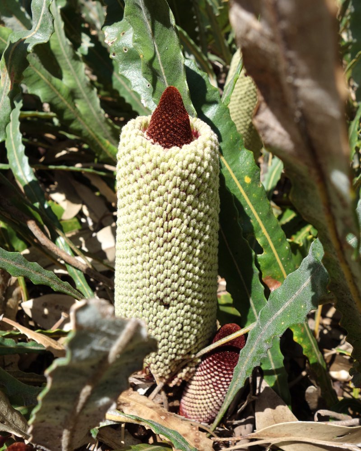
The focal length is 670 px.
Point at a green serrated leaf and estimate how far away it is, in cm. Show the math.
Location: (245, 285)
Opposite edges: (222, 178), (287, 402)
Apparent size = sqrt((287 - 222)**2 + (402 - 178)**2) = 233 px
True size ~ 14.0 cm
Depth = focal length * true size / apparent size = 670 * 14.0 / 233 = 40.3 cm
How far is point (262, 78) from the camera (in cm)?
25.4
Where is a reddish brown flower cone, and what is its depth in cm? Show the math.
Location: (212, 379)
Opposite edges: (192, 419), (238, 325)
Apparent size = sqrt((238 - 192)**2 + (419 - 325)**2) = 105 px
True size ~ 5.9 cm
Depth = focal length * true size / apparent size = 670 * 5.9 / 105 = 37.6 cm
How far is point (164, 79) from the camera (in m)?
0.40
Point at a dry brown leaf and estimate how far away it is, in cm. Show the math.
Location: (48, 309)
Opposite edges: (26, 313), (76, 301)
Apparent size = sqrt((76 - 26)**2 + (313 - 301)**2) = 51 px
True size ~ 3.5 cm
Depth = focal length * true size / apparent size = 670 * 3.5 / 51 = 46.0 cm
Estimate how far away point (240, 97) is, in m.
0.52
